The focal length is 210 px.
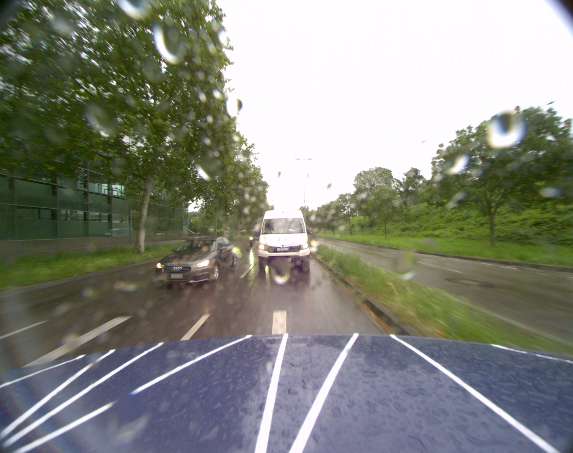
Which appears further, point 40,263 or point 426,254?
point 426,254

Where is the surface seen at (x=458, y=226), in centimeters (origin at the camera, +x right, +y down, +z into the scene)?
(1787, -1, 2162)

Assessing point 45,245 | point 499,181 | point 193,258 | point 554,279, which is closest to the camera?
point 193,258

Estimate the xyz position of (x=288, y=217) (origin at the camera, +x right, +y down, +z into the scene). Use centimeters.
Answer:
(8, -40, 919)

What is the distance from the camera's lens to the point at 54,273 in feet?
25.7

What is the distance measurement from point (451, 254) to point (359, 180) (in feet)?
122

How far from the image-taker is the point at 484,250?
1353cm

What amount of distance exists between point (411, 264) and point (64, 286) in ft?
46.2

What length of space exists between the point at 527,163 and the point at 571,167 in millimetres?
2211

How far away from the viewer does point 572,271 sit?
8233 millimetres

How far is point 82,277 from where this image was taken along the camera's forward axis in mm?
7839

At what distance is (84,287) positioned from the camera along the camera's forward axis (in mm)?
6978

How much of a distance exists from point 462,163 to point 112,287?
64.7ft

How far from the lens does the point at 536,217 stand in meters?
16.2

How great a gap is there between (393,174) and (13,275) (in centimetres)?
5111

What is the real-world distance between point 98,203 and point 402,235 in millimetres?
44408

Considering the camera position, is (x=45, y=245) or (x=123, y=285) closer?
(x=123, y=285)

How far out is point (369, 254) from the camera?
14.4 m

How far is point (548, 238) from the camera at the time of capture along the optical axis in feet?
44.5

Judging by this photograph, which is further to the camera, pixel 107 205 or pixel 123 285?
pixel 107 205

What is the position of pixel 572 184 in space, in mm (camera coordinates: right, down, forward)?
(14090, -2040, 10295)

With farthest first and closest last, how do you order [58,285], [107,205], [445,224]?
[107,205] → [445,224] → [58,285]

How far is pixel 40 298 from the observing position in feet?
19.6
